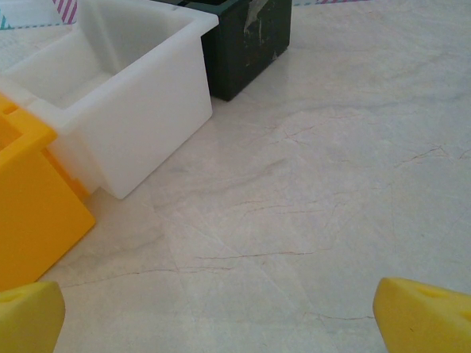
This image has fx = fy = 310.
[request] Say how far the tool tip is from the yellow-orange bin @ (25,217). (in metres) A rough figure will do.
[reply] 0.11 meters
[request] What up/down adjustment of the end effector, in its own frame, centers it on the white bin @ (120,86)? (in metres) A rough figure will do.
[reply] up: 0.04 meters
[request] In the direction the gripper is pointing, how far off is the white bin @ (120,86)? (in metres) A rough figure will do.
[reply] 0.10 meters
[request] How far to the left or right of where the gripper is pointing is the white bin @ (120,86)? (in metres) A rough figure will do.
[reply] left: 0.05 meters
